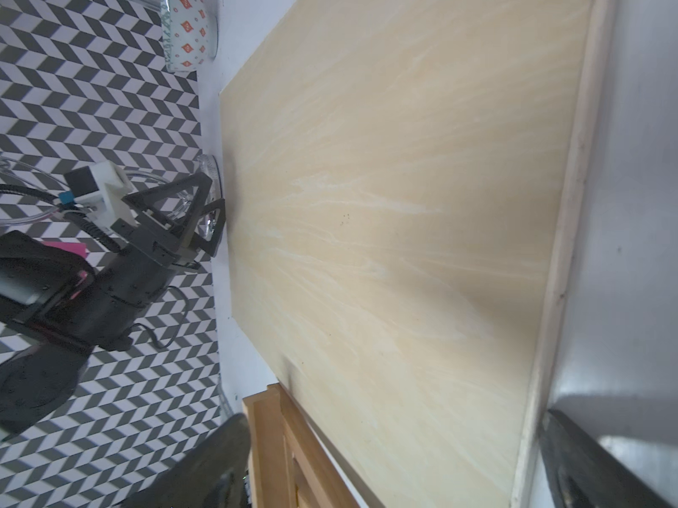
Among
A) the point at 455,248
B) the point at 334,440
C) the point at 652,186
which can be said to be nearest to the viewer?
the point at 652,186

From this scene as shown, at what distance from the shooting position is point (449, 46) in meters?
0.103

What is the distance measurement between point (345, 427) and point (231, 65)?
1.278 feet

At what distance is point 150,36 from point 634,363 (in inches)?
30.63

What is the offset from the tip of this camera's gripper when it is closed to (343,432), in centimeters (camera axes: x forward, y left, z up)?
(9.9, 0.7, -6.0)

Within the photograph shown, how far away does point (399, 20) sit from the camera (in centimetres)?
12.3

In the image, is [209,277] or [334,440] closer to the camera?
[334,440]

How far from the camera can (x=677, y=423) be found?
0.198 ft

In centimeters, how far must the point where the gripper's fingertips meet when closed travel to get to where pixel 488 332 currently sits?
5.2

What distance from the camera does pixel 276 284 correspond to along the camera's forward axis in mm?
273

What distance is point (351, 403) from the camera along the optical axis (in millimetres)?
181

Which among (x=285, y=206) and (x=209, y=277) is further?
(x=209, y=277)

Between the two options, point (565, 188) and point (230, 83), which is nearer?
point (565, 188)

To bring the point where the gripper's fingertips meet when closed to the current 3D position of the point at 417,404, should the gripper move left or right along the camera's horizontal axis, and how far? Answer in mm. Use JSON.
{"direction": "right", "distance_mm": 27}

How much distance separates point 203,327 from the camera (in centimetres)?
67.3

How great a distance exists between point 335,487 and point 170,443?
0.656 m

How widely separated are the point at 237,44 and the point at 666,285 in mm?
398

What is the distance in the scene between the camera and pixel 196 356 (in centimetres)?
67.3

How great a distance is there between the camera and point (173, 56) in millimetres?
434

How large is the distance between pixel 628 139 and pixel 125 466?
880mm

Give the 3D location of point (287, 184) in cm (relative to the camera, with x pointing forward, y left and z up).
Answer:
(23.4, 3.9, 5.1)

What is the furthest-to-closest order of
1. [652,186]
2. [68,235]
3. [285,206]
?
[68,235] → [285,206] → [652,186]

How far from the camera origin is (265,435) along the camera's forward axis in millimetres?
251

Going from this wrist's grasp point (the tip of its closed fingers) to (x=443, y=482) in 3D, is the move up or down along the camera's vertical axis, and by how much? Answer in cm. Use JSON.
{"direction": "down", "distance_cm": 4.3}

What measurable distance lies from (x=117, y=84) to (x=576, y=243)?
0.730m

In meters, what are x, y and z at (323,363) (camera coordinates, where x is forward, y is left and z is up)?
(0.208, 0.010, -0.075)

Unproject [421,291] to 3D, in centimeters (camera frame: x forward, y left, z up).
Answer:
(12.5, -3.8, -1.6)
